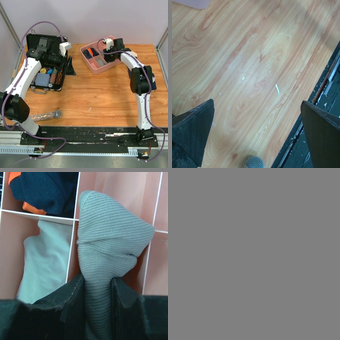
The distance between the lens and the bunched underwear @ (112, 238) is 10.6 cm.
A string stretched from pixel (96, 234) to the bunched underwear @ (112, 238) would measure 1.2 cm.
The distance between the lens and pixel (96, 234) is 10.9 cm.
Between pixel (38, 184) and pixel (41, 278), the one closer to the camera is pixel (38, 184).
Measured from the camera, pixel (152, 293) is 17.4 cm away.
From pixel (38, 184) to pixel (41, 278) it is 8.2 cm.
